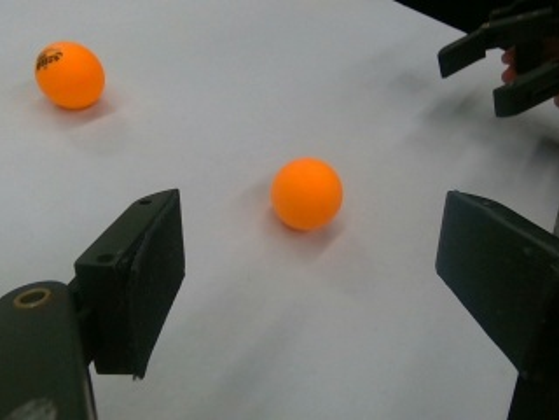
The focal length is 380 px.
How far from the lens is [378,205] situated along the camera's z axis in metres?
0.250

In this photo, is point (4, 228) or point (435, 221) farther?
point (435, 221)

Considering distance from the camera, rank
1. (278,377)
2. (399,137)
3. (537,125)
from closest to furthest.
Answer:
(278,377), (399,137), (537,125)

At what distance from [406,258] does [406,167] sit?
8.5 cm

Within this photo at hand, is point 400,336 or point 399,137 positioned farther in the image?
point 399,137

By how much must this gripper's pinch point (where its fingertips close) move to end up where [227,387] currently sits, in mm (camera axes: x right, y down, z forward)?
(-30, 73, 47)

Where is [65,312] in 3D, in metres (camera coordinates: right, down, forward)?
(-0.035, 0.017, 0.061)

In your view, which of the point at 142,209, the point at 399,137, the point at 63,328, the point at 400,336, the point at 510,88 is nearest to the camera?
the point at 63,328

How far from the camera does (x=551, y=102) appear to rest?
39.9 cm

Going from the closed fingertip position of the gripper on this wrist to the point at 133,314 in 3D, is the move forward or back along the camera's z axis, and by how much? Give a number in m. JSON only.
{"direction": "back", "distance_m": 0.041}

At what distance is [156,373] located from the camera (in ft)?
0.513

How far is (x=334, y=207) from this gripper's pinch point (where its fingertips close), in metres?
0.094

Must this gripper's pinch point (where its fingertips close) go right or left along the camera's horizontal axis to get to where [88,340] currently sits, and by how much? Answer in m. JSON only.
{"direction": "left", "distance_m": 0.042}

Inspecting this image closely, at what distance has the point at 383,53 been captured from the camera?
39.8cm

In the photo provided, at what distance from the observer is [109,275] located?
0.219 feet

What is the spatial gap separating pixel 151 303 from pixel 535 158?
0.356m

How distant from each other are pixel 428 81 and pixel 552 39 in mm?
104

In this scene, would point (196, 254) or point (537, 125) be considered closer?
point (196, 254)

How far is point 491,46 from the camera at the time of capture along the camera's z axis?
0.309 metres

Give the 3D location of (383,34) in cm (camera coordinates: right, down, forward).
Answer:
(11.7, -19.9, 43.0)

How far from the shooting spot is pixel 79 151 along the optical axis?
8.88 inches

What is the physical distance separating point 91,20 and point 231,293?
0.931 ft

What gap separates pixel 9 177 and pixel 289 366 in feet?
0.586

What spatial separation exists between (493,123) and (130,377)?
1.168 ft

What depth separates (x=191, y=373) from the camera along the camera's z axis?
6.28 inches

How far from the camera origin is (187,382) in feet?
0.515

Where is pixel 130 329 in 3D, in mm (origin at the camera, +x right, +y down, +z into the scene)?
(-28, 22, 70)
